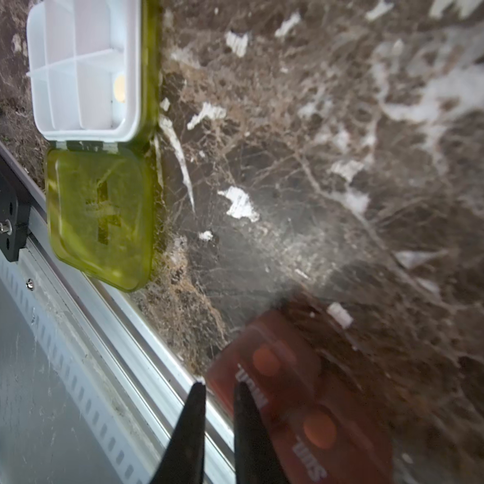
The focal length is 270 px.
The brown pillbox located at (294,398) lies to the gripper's right.
